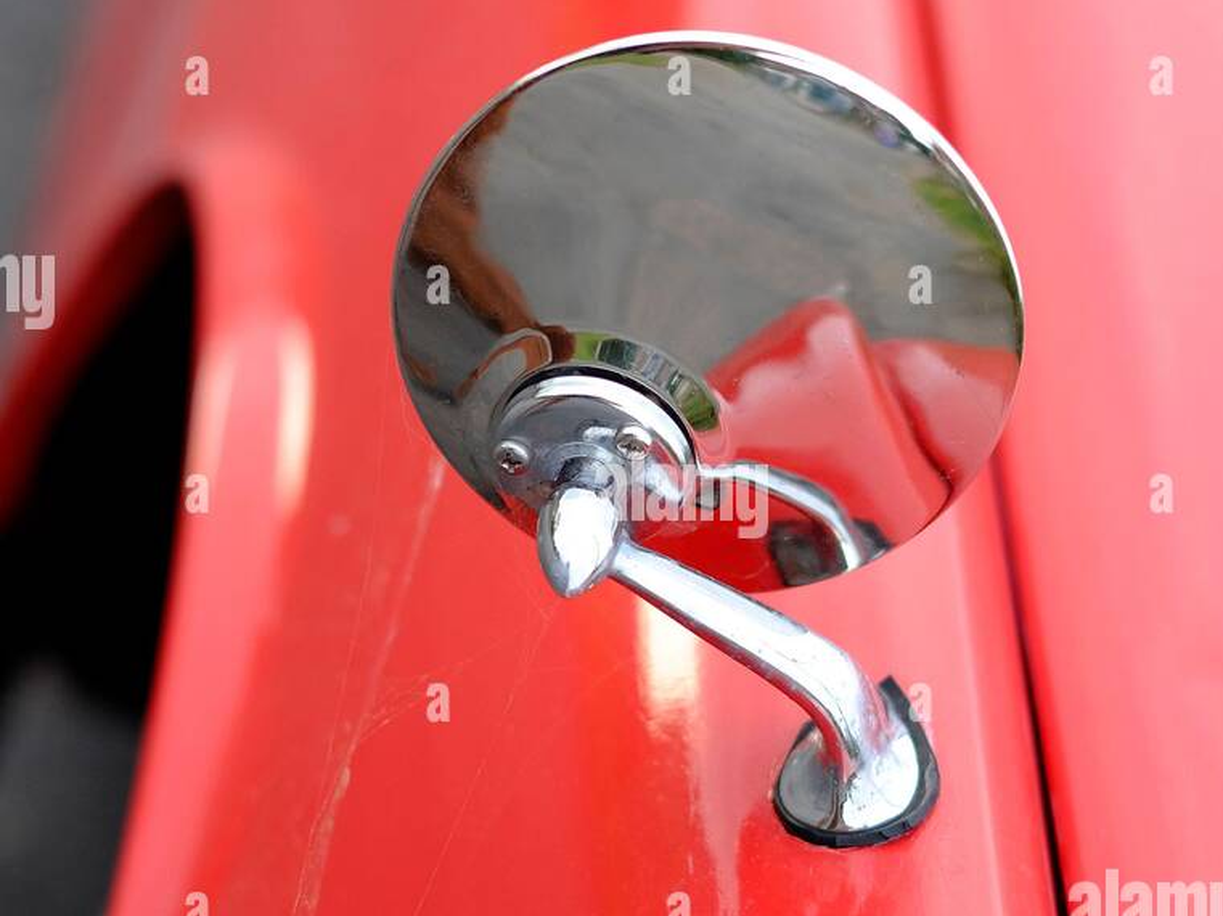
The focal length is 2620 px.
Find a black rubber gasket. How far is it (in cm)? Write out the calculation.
Pixel: (892, 823)
Edges: (813, 844), (926, 738)
Span in pixels = √((926 - 813)² + (844 - 738)²) = 155 px
Physical span ≈ 2.7 cm
Depth = focal length · physical span / span in pixels = 2620 · 2.7 / 155 = 45.6 cm
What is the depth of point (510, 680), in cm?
50.7
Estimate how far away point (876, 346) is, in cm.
38.7
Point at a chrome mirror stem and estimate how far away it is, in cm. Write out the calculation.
Pixel: (595, 542)
Edges: (519, 394), (921, 818)
Span in pixels = √((921 - 519)² + (818 - 394)²) = 584 px
Physical span ≈ 9.2 cm
Depth = focal length · physical span / span in pixels = 2620 · 9.2 / 584 = 41.3 cm
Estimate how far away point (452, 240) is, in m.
0.391
